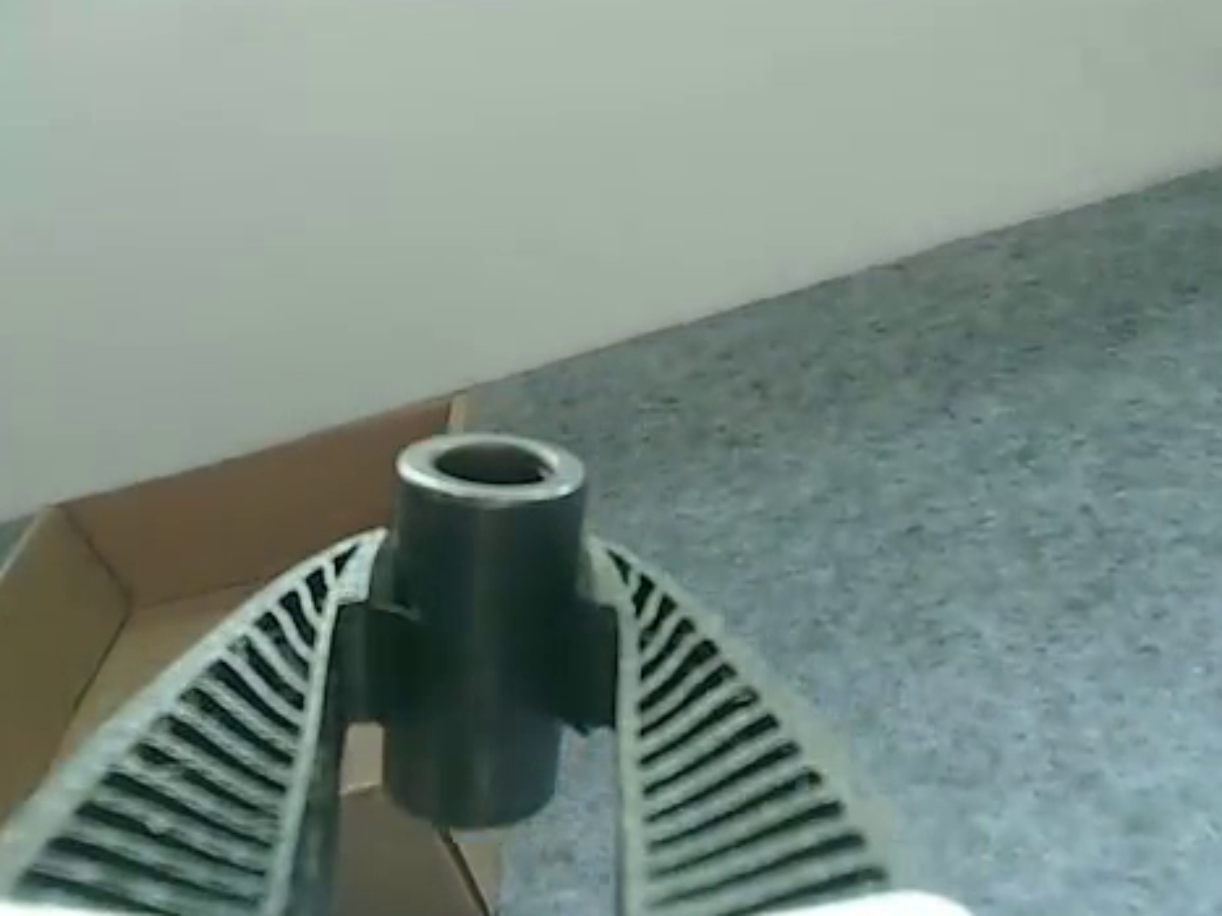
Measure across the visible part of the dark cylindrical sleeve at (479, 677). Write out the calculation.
Physical size ≈ 3.8 cm
Edges: (472, 824), (492, 437)
Size in the image = √((492 - 472)² + (824 - 437)²) = 388 px
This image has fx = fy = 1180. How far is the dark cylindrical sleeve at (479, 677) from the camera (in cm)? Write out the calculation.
Distance from the camera = focal length × physical size / size in the image = 1180 × 3.8 / 388 = 11.6 cm
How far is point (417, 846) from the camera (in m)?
0.247
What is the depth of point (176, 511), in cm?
39.2
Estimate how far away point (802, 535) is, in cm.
34.0
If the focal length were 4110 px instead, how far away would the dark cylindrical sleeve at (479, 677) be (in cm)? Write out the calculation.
Distance from the camera = focal length × physical size / size in the image = 4110 × 3.8 / 388 = 40.3 cm
